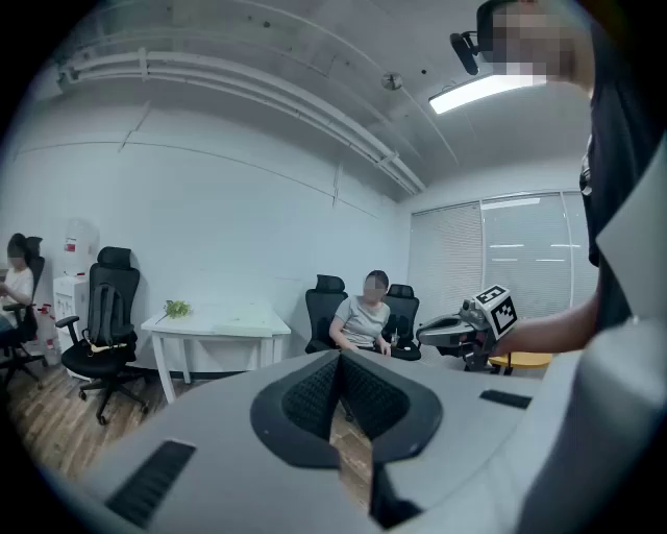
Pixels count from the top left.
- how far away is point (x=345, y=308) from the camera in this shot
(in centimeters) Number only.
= 122.8
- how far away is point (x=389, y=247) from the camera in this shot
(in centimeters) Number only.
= 251.1
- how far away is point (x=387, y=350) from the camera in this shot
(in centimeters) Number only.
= 108.5
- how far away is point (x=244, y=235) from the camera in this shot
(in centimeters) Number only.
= 132.9
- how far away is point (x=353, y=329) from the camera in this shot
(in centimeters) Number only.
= 116.9
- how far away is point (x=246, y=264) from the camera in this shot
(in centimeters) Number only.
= 134.5
